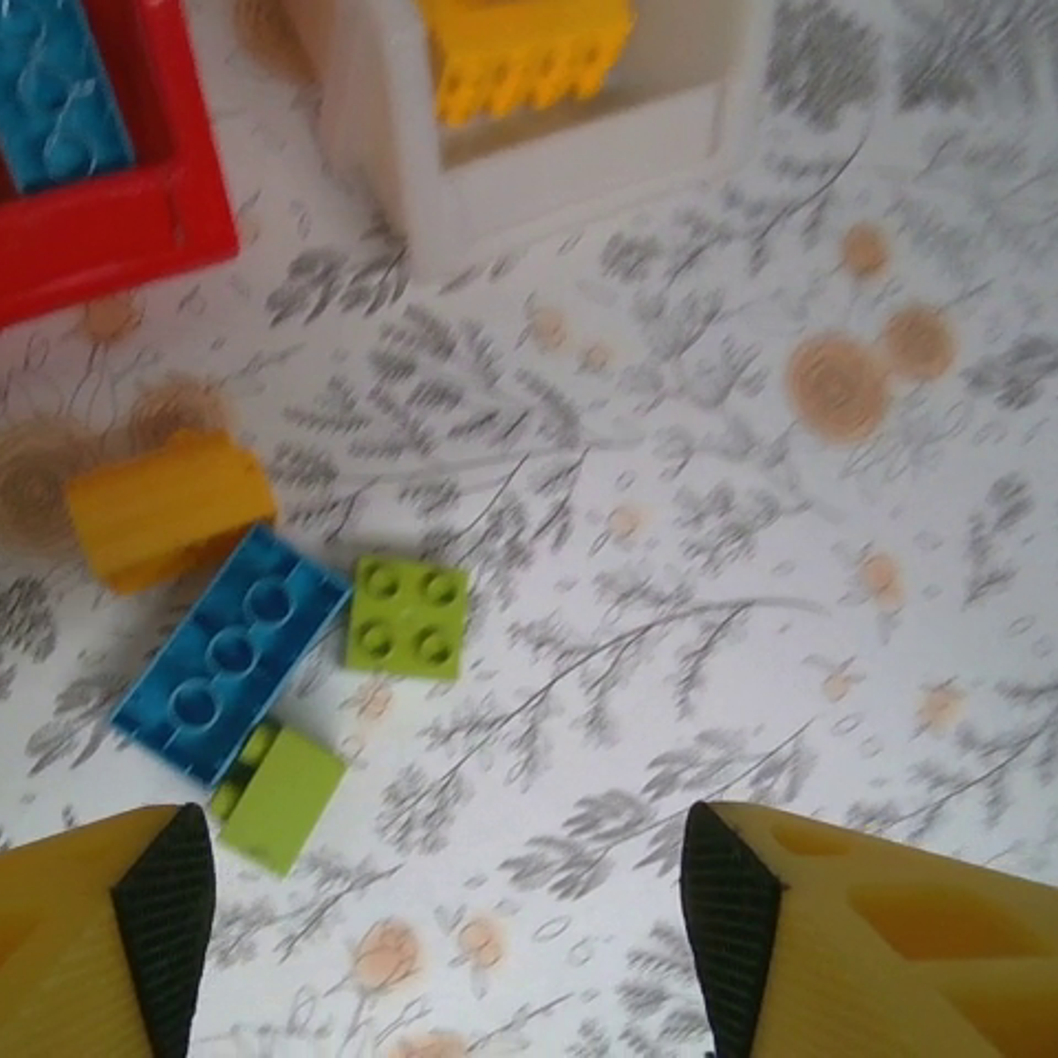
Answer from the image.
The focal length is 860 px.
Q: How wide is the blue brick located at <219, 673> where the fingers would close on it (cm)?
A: Around 3.1 cm, I'd say.
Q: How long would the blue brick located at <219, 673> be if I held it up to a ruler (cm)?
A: Maybe 6.1 cm.
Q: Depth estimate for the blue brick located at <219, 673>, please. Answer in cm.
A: Roughly 21.9 cm.
